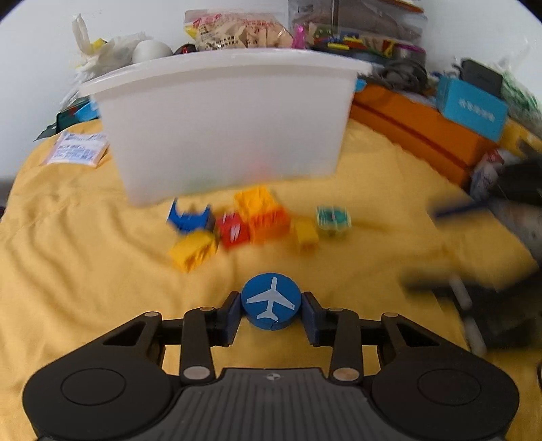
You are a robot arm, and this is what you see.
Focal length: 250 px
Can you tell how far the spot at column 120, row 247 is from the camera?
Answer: 0.202 m
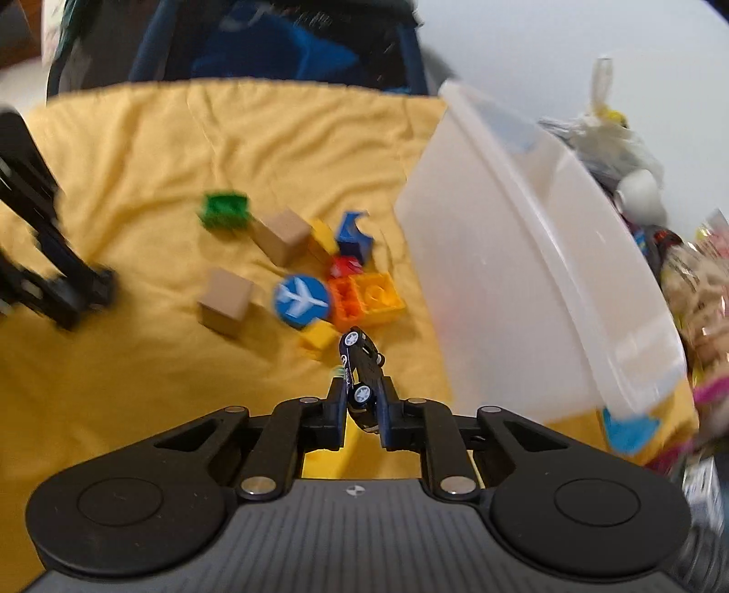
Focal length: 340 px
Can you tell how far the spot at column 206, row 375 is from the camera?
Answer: 0.201 m
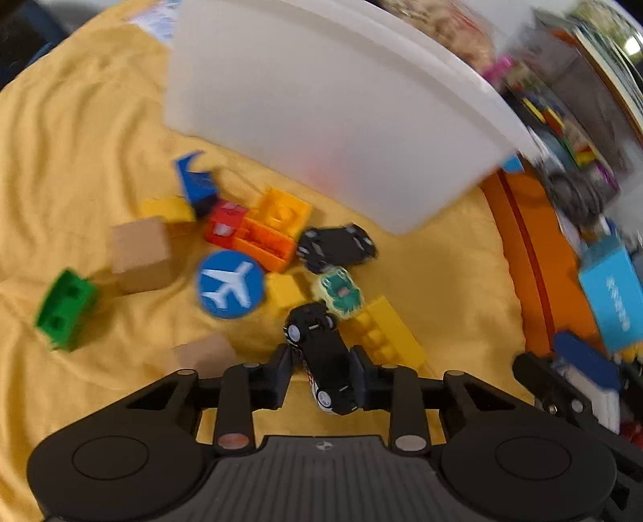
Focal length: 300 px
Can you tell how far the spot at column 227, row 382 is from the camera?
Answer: 0.087 m
